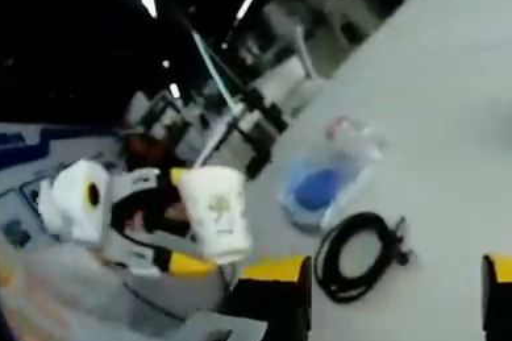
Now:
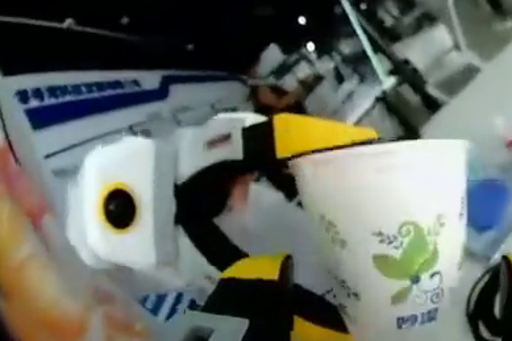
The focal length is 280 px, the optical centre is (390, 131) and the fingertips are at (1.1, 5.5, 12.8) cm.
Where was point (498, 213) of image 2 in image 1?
[329, 193]
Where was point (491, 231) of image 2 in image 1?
[323, 207]
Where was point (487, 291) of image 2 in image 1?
[331, 256]
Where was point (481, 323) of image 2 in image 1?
[332, 285]
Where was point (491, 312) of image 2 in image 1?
[338, 273]
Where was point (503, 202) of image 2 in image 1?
[333, 183]
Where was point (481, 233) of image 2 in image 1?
[314, 211]
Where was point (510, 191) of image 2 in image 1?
[339, 174]
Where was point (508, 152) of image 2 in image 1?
[331, 144]
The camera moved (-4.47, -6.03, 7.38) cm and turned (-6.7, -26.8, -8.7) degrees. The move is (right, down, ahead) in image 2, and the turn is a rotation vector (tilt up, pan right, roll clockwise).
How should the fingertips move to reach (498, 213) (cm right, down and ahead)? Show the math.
Same point in image 1: (329, 193)
Lens distortion: too large to triangulate
Estimated depth ~ 31.0 cm
Right of the camera ~ 13.0 cm
Down from the camera ~ 9.9 cm
From the fingertips = (right, down, depth) - fingertips = (13.0, 9.9, 31.0) - (1.1, 5.5, 12.8) = (11.9, 4.4, 18.2) cm
If I closed now, would that point be between the fingertips? no
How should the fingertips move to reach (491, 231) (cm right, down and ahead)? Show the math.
Same point in image 1: (323, 207)
Lens distortion: too large to triangulate
Estimated depth ~ 30.6 cm
Right of the camera ~ 12.2 cm
Down from the camera ~ 12.0 cm
From the fingertips = (right, down, depth) - fingertips = (12.2, 12.0, 30.6) - (1.1, 5.5, 12.8) = (11.1, 6.5, 17.8) cm
If I closed now, would that point be between the fingertips? no
